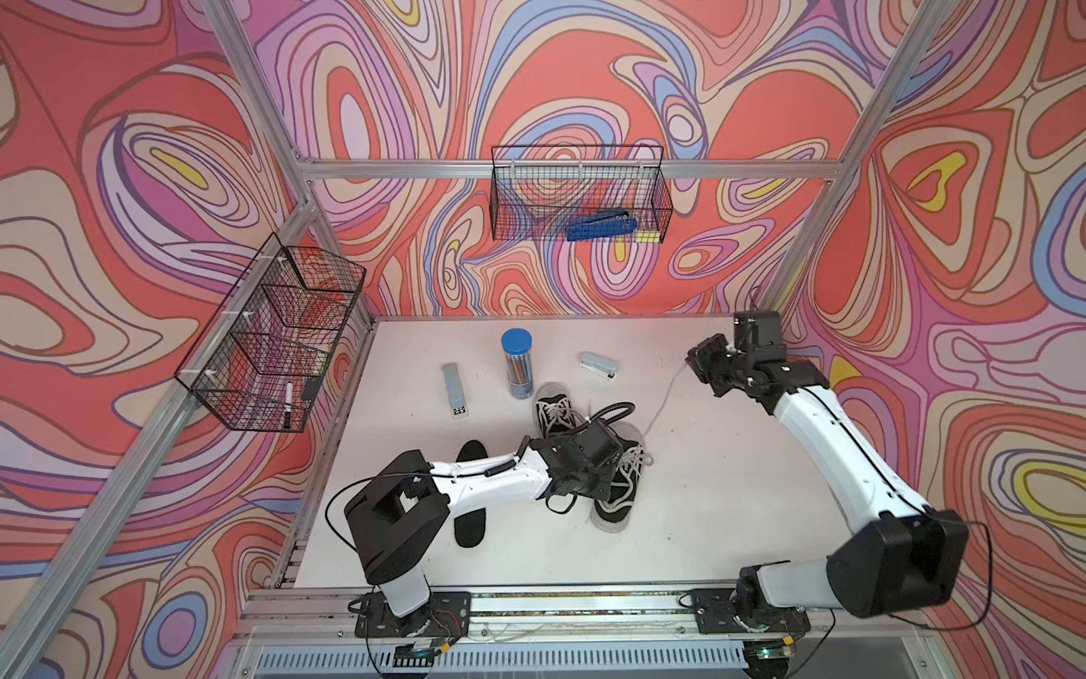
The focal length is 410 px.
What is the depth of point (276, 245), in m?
0.823
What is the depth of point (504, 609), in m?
0.763
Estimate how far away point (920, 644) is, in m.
0.723
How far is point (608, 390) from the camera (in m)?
1.066
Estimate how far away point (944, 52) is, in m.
0.698
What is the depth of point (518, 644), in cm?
72.3
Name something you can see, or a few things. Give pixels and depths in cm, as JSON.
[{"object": "grey remote control", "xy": [456, 396], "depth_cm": 97.6}, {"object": "blue object in basket", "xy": [620, 223], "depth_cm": 88.2}, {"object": "aluminium base rail", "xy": [556, 629], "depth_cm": 74.0}, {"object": "grey blue stapler", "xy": [604, 368], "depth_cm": 106.4}]
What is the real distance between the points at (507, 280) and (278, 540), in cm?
80.3
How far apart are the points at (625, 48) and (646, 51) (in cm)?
4.0
